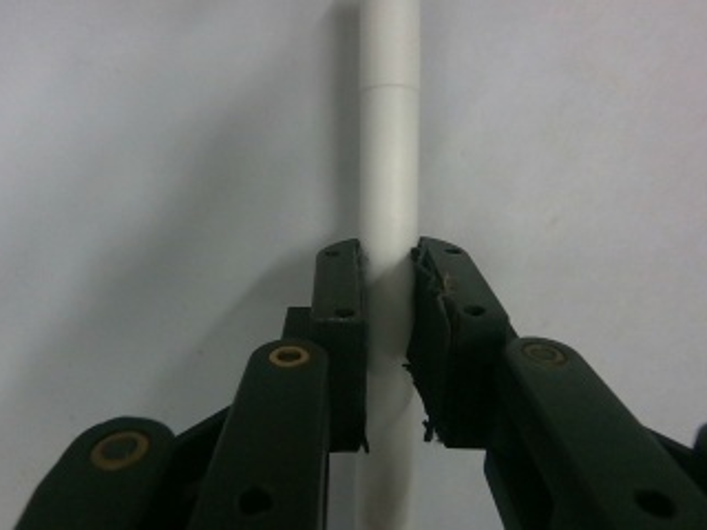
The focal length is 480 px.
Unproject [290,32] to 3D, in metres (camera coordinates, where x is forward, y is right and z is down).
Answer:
(0.116, -0.015, -0.056)

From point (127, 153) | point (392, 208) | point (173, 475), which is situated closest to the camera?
point (173, 475)

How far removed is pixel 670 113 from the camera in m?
0.116

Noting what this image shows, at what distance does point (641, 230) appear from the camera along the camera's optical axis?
11.7 centimetres

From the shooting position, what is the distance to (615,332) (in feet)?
0.386

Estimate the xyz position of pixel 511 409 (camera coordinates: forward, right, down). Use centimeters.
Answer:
(6.6, 2.2, 2.0)

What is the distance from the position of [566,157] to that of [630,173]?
16mm

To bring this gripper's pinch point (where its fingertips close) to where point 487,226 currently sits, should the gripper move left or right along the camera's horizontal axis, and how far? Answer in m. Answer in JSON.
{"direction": "right", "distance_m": 0.025}

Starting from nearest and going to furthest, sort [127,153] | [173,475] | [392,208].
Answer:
[173,475], [392,208], [127,153]

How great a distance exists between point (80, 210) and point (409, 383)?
0.089 m

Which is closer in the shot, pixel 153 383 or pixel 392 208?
pixel 392 208

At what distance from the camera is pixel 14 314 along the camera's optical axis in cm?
11.7

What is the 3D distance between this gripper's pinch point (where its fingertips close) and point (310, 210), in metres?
0.027

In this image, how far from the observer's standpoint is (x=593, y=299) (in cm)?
11.7

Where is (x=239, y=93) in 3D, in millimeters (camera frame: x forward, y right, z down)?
(116, -28, -42)

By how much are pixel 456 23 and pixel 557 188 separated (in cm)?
4.7

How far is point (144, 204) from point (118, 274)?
19 millimetres

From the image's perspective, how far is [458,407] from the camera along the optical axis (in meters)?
0.075

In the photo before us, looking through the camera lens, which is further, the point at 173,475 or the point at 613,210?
the point at 613,210

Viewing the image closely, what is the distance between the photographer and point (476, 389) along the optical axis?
0.244 ft

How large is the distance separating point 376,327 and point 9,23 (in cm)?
11.7

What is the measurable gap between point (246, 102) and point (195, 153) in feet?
0.057

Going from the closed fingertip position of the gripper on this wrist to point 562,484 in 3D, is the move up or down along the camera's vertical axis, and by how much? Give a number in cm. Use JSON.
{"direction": "down", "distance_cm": 1.6}

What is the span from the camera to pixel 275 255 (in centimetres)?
11.7

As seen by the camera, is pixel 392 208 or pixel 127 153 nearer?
pixel 392 208

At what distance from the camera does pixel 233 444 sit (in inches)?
2.10

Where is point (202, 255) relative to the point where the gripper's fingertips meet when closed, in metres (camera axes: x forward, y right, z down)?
(0.003, -0.044, -0.010)
